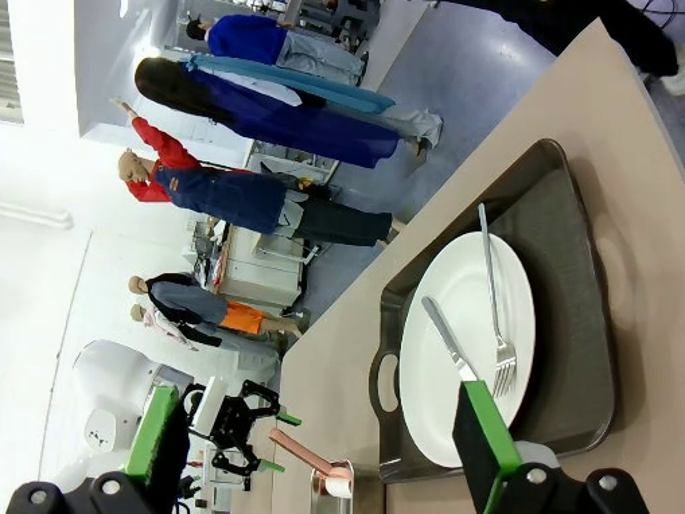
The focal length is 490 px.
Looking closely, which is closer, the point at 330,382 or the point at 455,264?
the point at 455,264

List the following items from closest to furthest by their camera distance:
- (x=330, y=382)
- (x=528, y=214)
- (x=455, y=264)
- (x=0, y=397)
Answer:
(x=528, y=214)
(x=455, y=264)
(x=330, y=382)
(x=0, y=397)

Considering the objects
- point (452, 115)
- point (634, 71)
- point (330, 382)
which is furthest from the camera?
point (452, 115)

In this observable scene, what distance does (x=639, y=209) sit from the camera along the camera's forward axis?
1.129ft

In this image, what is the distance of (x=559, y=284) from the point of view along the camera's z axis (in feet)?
1.366

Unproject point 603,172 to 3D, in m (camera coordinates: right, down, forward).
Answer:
(0.233, -0.076, 0.390)

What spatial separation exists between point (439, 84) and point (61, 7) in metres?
2.828

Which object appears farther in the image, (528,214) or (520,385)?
(528,214)

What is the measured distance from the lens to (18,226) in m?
5.027

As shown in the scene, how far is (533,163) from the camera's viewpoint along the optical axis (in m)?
0.458

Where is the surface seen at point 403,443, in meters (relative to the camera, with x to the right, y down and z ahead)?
(0.082, 0.249, 0.619)

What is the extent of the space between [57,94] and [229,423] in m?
4.236

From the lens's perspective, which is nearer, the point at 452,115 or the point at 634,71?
the point at 634,71

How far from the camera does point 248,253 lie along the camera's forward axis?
15.214ft

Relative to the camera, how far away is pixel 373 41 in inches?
145.10

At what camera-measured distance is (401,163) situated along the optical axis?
2.745 m

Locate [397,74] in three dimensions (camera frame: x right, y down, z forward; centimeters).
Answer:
(37.7, -123.4, 314.4)

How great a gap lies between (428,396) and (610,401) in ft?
0.914

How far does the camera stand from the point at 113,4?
3377 mm

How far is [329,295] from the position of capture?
13.448 ft

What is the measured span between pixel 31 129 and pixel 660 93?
544.8 cm

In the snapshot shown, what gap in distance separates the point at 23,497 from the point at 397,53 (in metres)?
3.456

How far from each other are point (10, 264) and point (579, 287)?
19.765 feet
